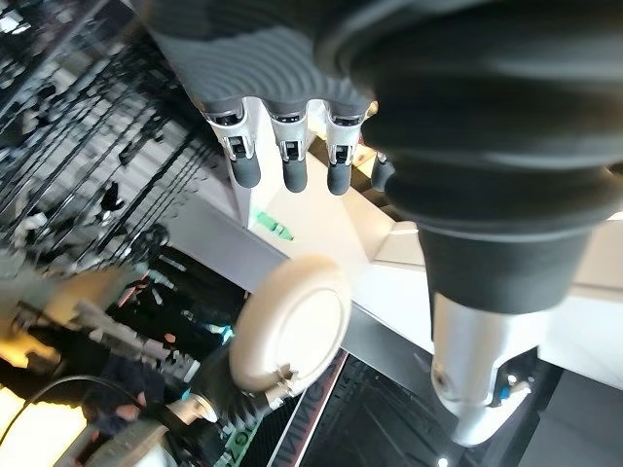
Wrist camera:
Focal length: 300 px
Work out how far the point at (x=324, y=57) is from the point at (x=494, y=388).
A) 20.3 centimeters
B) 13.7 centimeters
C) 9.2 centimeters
B
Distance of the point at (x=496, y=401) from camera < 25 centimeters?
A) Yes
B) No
A
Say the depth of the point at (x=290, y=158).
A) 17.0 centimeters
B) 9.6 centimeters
A
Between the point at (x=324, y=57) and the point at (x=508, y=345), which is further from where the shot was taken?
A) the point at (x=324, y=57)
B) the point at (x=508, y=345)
B
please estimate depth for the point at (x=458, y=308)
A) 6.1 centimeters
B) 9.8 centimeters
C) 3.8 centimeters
B
